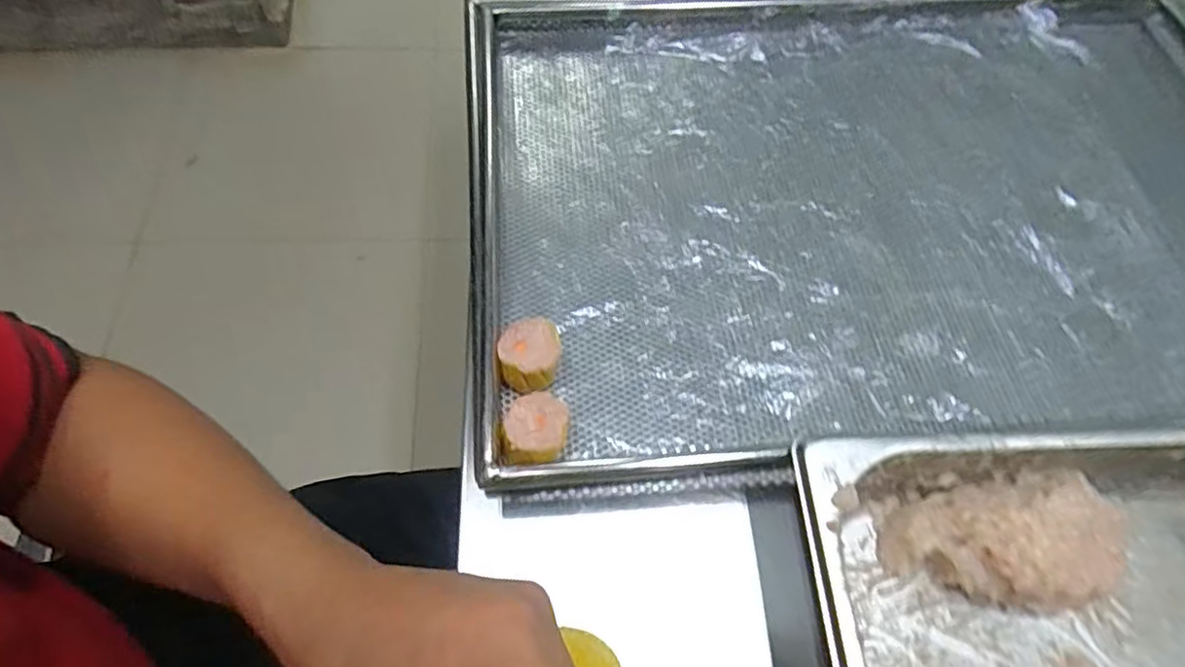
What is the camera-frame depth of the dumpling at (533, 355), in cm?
39.1
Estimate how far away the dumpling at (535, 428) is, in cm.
37.1
